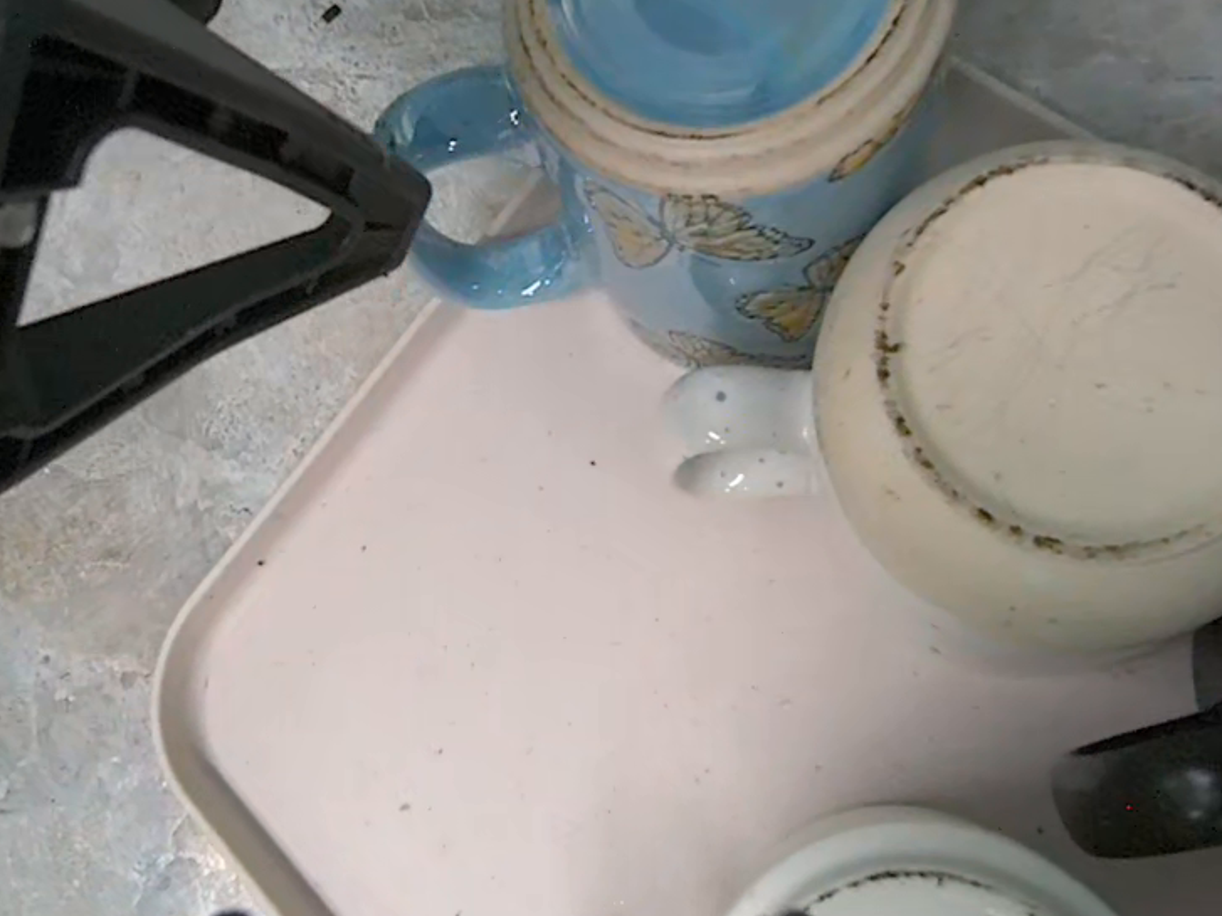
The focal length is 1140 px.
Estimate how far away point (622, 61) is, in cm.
20.9
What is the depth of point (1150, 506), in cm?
18.2
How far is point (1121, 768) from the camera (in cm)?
19.1
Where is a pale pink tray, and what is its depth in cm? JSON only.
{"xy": [505, 725], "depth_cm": 28.8}
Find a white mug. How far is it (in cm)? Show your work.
Pixel: (1064, 409)
Endpoints: (921, 596), (1141, 152)
Apparent size = sqrt((1141 - 921)^2 + (596 - 152)^2) = 496 px
Real size ≈ 8.1 cm
Distance = focal length * real size / apparent size = 1140 * 8.1 / 496 = 18.6 cm
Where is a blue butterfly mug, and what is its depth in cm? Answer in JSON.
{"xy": [728, 2], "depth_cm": 20.8}
